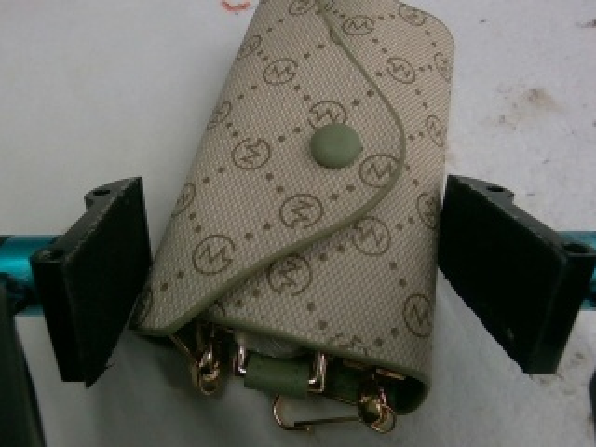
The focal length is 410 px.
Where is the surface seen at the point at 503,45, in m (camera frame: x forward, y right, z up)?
(0.154, 0.074, 0.065)

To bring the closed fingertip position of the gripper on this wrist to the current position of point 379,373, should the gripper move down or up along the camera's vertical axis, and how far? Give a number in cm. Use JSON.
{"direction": "down", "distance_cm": 2.4}

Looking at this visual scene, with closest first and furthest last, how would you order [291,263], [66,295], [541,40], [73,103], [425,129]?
[66,295] < [291,263] < [425,129] < [73,103] < [541,40]

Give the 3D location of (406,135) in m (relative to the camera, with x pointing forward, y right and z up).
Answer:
(0.098, 0.025, 0.021)

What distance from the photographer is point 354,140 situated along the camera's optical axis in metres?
0.090

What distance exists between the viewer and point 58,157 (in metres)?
0.115

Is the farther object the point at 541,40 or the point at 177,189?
the point at 541,40

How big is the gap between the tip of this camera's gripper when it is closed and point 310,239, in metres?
0.031

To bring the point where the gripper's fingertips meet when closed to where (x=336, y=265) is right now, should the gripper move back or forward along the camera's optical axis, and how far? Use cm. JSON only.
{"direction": "back", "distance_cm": 3.1}

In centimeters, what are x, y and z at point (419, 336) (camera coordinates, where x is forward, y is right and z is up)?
(8.2, 2.4, -2.2)

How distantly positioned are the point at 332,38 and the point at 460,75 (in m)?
0.061

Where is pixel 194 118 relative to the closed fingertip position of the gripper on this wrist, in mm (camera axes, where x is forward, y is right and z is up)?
(13, -31, 40)

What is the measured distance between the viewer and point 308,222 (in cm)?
8.4

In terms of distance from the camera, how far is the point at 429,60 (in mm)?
114

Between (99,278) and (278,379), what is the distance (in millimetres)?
42

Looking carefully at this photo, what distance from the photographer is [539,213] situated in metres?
0.121

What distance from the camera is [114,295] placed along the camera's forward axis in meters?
0.076

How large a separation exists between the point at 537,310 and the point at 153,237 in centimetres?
8.9

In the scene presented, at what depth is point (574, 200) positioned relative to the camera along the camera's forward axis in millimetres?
124

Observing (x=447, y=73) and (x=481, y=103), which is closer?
(x=447, y=73)

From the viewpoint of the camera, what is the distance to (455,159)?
0.128 meters

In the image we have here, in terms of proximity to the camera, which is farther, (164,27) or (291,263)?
(164,27)

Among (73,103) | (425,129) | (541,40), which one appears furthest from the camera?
(541,40)

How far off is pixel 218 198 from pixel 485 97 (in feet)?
0.335

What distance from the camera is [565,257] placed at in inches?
2.69

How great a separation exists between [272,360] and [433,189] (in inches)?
1.97

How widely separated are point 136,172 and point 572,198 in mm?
127
